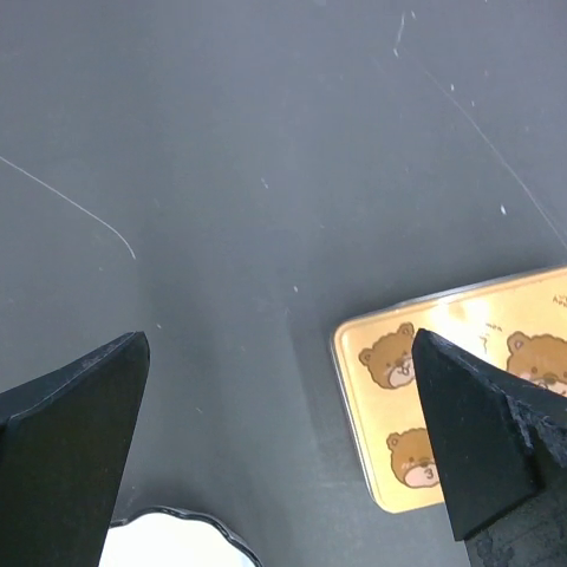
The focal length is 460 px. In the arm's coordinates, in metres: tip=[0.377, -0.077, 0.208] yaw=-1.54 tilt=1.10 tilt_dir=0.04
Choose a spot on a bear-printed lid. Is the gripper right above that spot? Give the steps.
Bear-printed lid: pixel (565, 330)
Where the gripper would land: (289, 369)
Gap right in the image ≈ 0.170 m
Gap up in the image ≈ 0.020 m
Image right, in the arm's axes = (cos(yaw), sin(yaw)) = (cos(-1.54), sin(-1.54)) = (0.031, -1.000)
Image up, in the arm's axes = (-sin(yaw), cos(yaw)) = (1.000, 0.031)
Move = gap right × image right + gap up × image up = 0.170 × (0.031, -1.000) + 0.020 × (1.000, 0.031) = (0.025, -0.169) m
New position = tip + move = (0.377, -0.077) + (0.025, -0.169) = (0.402, -0.246) m
Distance to move = √(0.025² + (-0.169)²) = 0.171 m
Lined up (within 0.02 m)? 0.171 ≥ 0.02, so no
